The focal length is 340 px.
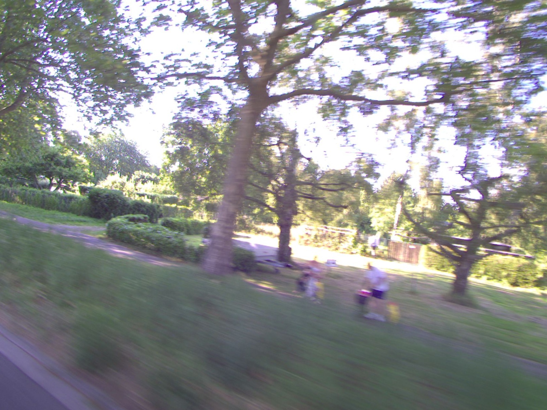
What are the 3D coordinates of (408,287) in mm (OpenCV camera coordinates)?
(6270, 3672, 15461)

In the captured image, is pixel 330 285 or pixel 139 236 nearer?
pixel 330 285

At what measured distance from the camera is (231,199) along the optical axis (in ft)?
23.4

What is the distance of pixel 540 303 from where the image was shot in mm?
16195

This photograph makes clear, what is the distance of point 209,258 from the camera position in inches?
277

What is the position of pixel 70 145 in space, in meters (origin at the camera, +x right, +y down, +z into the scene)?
(-9.67, -2.71, 16.33)

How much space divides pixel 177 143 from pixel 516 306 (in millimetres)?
16456

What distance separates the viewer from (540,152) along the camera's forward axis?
7051 mm

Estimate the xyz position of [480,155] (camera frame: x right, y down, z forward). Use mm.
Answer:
(6828, -1570, 11105)

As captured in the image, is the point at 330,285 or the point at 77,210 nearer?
the point at 330,285

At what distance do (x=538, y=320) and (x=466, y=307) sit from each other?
2.67m

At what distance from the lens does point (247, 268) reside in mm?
13317

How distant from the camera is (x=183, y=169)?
1542cm

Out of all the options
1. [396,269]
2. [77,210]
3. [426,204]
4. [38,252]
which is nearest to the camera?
[38,252]

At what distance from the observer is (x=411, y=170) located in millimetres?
16197

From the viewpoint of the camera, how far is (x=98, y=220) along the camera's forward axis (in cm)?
2744

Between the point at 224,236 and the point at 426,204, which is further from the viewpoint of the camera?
the point at 426,204

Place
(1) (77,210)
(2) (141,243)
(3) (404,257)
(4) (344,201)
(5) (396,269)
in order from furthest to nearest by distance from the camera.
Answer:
1. (1) (77,210)
2. (3) (404,257)
3. (5) (396,269)
4. (4) (344,201)
5. (2) (141,243)

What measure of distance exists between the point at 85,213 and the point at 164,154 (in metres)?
18.0

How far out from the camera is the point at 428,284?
16.5 m

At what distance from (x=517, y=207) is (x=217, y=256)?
854 cm

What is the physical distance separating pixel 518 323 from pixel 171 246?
13554mm

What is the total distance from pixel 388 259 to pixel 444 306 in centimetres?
1370
